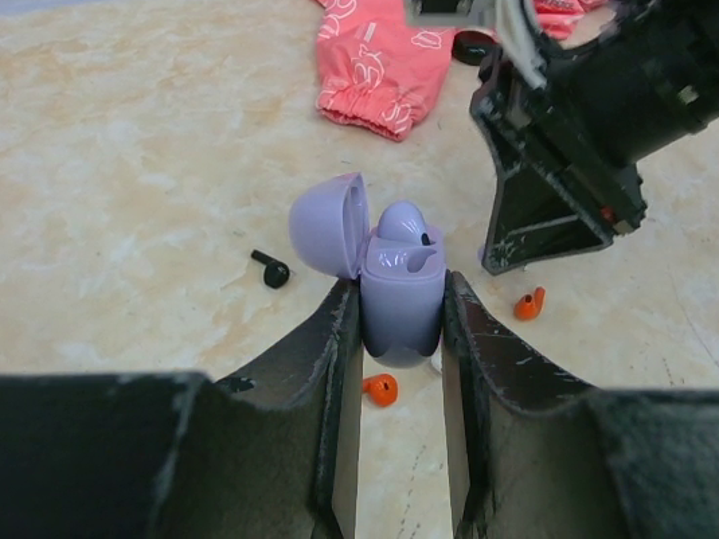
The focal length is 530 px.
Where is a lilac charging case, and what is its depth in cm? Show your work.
Pixel: (397, 264)
Opposite edges: (326, 182), (439, 339)
Size in the image = sqrt((439 - 326)^2 + (339 - 182)^2) = 193 px
Real size: about 4.6 cm
Distance from the camera = focal length * real size / size in the image = 530 * 4.6 / 193 = 12.6 cm
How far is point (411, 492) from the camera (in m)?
0.245
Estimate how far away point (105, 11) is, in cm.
52.0
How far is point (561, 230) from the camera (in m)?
0.278
